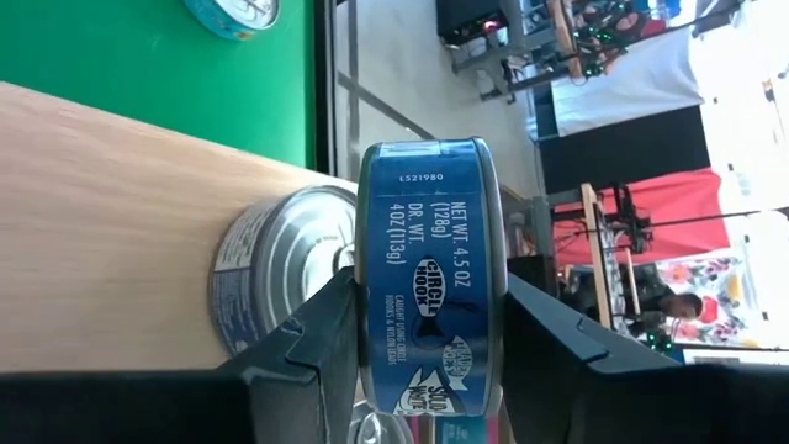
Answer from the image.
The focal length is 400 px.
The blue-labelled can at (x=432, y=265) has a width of 3 centimetres.
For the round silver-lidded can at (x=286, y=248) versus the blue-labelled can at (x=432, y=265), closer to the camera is the blue-labelled can.
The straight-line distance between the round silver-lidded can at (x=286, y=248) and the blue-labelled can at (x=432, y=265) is 8 centimetres.
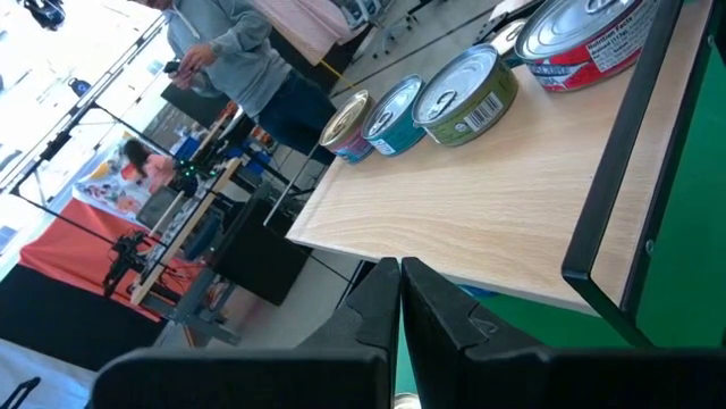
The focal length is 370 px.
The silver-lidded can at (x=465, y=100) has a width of 8 centimetres.
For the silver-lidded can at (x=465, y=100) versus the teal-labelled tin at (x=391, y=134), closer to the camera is the silver-lidded can.
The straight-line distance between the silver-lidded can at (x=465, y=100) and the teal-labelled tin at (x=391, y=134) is 10 centimetres.
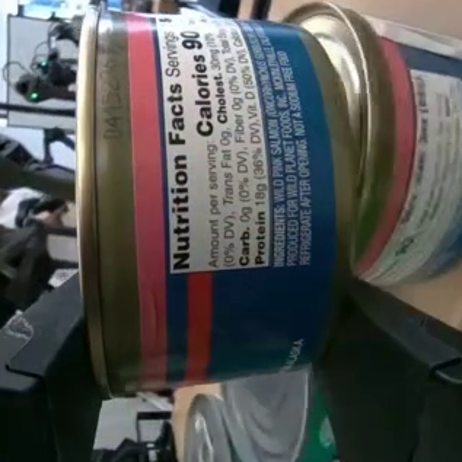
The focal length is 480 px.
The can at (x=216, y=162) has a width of 4 centimetres.
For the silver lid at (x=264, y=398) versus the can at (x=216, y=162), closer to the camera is the can.
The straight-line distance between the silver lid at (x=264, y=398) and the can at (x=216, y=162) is 13 centimetres.
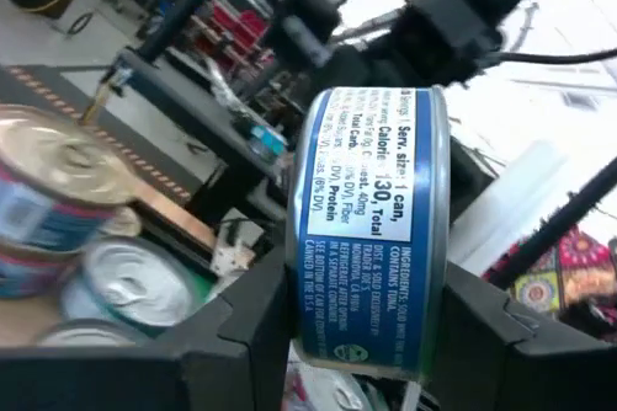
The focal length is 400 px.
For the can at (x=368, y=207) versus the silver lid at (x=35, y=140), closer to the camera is the can.
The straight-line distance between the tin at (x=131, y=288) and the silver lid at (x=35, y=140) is 11 centimetres.
